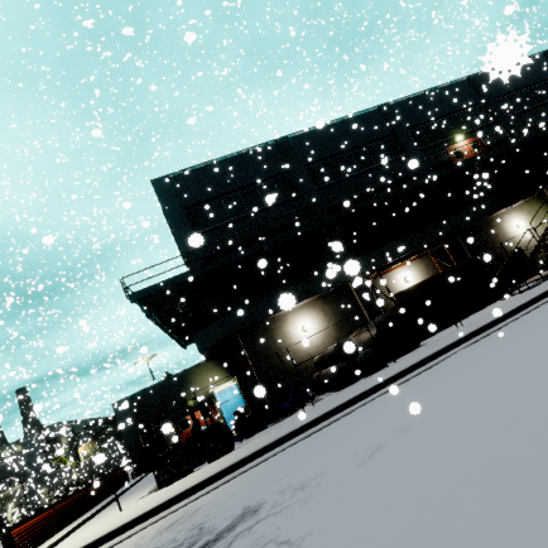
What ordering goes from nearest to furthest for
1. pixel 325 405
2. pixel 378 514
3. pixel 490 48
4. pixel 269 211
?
pixel 490 48 → pixel 378 514 → pixel 325 405 → pixel 269 211

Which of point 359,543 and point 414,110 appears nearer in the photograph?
point 359,543

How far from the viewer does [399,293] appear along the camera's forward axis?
14578 mm

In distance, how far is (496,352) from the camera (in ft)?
26.3

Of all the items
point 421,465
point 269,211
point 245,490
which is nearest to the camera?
point 421,465

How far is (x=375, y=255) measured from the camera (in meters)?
22.8

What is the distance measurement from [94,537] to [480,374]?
29.8 ft

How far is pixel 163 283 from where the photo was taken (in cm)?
1960

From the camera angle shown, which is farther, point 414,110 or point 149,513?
point 414,110

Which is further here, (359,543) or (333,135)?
(333,135)

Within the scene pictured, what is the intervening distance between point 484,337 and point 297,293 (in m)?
11.8

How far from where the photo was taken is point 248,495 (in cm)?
721

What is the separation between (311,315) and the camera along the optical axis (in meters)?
22.9

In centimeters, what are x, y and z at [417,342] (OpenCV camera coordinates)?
(619, 291, 1689)

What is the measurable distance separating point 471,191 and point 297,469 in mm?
24583

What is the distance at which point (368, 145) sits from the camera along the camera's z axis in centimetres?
2649

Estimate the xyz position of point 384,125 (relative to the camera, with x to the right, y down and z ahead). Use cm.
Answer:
(774, -1034, 2709)

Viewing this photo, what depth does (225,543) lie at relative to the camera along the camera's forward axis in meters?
5.30

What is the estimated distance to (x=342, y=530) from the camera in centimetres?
375

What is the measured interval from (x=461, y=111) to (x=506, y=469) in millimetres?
30511

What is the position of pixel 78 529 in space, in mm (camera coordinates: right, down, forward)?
(-6721, 8895, 15129)

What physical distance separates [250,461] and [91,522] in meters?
9.10

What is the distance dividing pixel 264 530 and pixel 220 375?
25.1m
